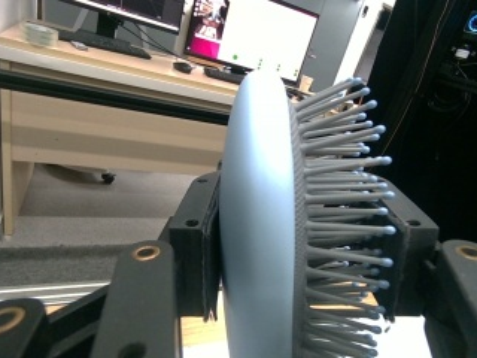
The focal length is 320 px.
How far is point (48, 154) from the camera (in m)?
1.200
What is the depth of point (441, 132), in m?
1.304
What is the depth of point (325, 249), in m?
0.082
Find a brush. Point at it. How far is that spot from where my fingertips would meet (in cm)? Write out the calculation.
Where the fingertips would meet: at (283, 200), depth: about 11.4 cm
Brush: at (292, 236), depth: about 7.1 cm
Forward = object depth - fingertip depth = 7.1 - 11.4 = -4.3 cm
Right of the fingertips: about -0.1 cm
Down from the fingertips: about 0.5 cm
Straight-line distance = sqrt(forward^2 + right^2 + down^2) = sqrt((-4.3)^2 + (-0.1)^2 + 0.5^2) = 4.3 cm
